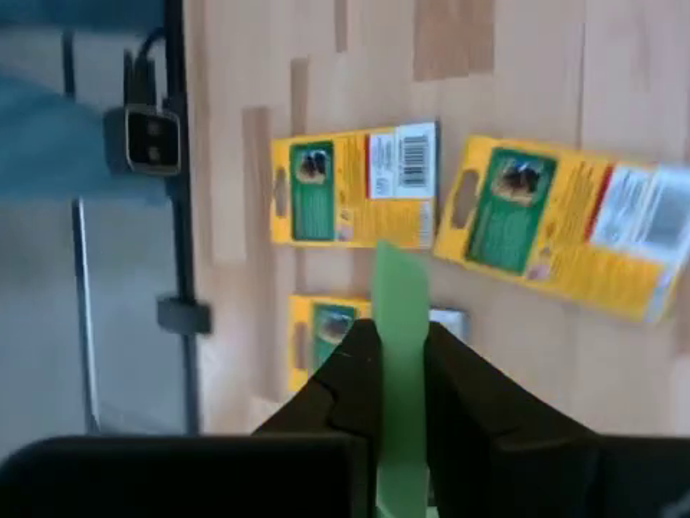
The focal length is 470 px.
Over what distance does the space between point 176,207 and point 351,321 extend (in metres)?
0.180

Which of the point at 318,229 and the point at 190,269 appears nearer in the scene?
the point at 318,229

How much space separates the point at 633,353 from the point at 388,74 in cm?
20.2

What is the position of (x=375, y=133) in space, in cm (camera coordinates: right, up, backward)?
(1.8, 7.4, -27.5)

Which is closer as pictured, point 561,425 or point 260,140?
point 561,425

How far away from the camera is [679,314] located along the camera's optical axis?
0.217m

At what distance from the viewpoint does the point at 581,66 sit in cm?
22.8

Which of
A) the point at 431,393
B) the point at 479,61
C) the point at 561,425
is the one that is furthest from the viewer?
the point at 479,61

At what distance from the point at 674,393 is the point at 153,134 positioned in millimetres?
353

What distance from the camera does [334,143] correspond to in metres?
0.288

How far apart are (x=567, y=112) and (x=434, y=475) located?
8.29 inches

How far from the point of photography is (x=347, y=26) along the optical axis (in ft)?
0.944

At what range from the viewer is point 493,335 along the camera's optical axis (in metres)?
0.262

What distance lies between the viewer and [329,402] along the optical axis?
0.067 m

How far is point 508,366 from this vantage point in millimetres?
259

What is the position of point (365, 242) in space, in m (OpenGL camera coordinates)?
(0.013, 0.010, -0.285)

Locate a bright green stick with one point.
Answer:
(398, 311)

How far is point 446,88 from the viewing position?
0.858 ft
